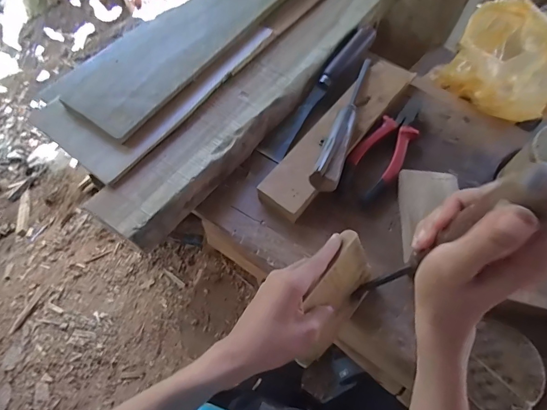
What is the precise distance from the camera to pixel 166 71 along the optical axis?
18.49 inches

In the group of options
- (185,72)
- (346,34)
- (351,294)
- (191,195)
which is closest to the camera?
(351,294)

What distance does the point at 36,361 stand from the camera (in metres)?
1.081

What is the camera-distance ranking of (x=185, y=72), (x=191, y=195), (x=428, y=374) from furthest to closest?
(x=185, y=72) > (x=191, y=195) > (x=428, y=374)

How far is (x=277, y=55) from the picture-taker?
519mm

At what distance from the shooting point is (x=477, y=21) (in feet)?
1.537

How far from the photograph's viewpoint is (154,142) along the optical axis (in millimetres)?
435

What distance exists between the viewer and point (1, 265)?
141.6cm

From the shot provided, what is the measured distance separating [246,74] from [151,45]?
0.132 meters

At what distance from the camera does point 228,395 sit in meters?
0.457

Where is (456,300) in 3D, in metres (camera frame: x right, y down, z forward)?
(0.107, 0.056, 0.203)

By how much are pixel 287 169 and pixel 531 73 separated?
0.304 metres

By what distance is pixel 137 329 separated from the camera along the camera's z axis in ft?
3.620

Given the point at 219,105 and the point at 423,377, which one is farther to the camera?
the point at 219,105

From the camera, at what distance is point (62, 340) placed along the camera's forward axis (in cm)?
111.3

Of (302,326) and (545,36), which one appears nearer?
(302,326)

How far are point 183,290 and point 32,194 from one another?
149.1 cm

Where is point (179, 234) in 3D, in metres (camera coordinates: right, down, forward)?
(-0.330, 0.106, 1.246)

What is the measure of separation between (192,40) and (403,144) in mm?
316

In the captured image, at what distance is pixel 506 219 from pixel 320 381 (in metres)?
0.988

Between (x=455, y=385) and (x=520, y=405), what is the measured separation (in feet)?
0.604

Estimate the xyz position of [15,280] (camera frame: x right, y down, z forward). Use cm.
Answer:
(-97.6, 28.8, 133.3)

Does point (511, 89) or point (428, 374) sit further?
point (511, 89)
